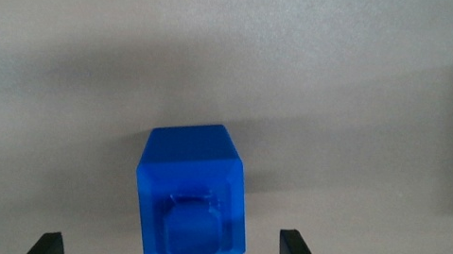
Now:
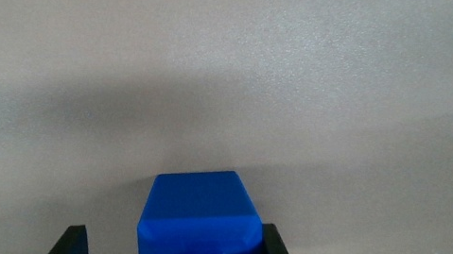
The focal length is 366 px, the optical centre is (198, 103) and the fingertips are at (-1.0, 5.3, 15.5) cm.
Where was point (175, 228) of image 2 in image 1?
[168, 169]
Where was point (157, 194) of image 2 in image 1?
[152, 144]
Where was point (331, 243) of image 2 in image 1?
[308, 187]
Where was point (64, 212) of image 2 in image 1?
[70, 163]
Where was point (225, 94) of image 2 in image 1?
[214, 55]
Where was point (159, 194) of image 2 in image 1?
[154, 145]
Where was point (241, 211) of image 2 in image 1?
[226, 156]
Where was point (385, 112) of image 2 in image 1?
[359, 70]
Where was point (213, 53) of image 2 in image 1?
[202, 16]
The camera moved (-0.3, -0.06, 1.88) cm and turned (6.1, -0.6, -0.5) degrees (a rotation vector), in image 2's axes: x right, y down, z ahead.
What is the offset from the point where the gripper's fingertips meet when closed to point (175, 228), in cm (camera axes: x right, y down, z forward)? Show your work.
In image 1: (168, 169)
Lens distortion: small
With the camera's turn undone = (168, 169) rotated by (-6.1, 0.6, 0.5) degrees = (170, 210)
Parallax in y = 210 - 228 = -18 px
Pixels from centre = 210 - 103 = 107 px
Depth = (focal length * move down - pixels from centre * move ahead) / parallax = (366 * (-0.06) - 107 * 1.88) / (-18) = (-21.96 - 201.16) / (-18) = -223.12 / (-18) = 12.4 cm
Right of the camera = (x - centre x) * depth / focal length = (175 - 198) * 12.4 / 366 = -0.8 cm
Down from the camera = (y - centre y) * depth / focal length = (228 - 103) * 12.4 / 366 = 4.2 cm
From the fingertips = (right, down, depth) - fingertips = (-0.8, 4.2, 12.4) - (-1.0, 5.3, 15.5) = (0.2, -1.1, -3.1) cm
Between the fingers? maybe
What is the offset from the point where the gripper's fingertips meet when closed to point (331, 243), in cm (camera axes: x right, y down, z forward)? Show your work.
In image 1: (308, 187)
Lens distortion: small
With the camera's turn undone = (308, 187) rotated by (-6.1, 0.6, 0.5) degrees = (315, 231)
Parallax in x = 315 - 331 = -16 px
Pixels from centre = 315 - 198 = 117 px
Depth = (focal length * move right - pixels from centre * move ahead) / parallax = (366 * (-0.3) - 117 * 1.88) / (-16) = (-109.8 - 219.96) / (-16) = -329.76 / (-16) = 20.6 cm
Right of the camera ~ 7.6 cm
Down from the camera ~ 8.0 cm
From the fingertips = (right, down, depth) - fingertips = (7.6, 8.0, 20.6) - (-1.0, 5.3, 15.5) = (8.6, 2.7, 5.1) cm
Between the fingers? no
